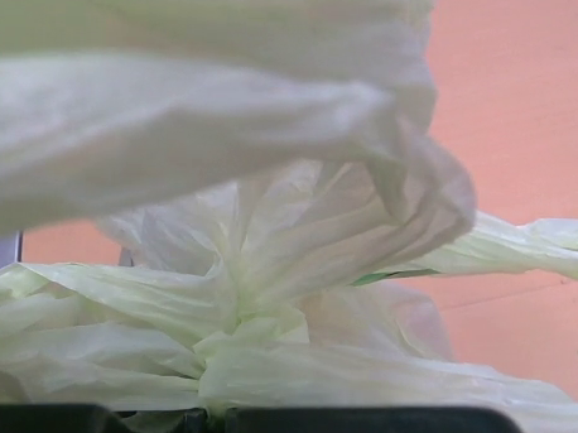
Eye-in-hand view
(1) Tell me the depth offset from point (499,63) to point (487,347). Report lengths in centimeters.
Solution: -14.0
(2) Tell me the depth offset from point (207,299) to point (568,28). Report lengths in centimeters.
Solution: 39.6
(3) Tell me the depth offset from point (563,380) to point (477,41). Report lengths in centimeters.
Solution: 17.4
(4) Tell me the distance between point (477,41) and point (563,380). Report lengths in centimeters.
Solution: 31.8
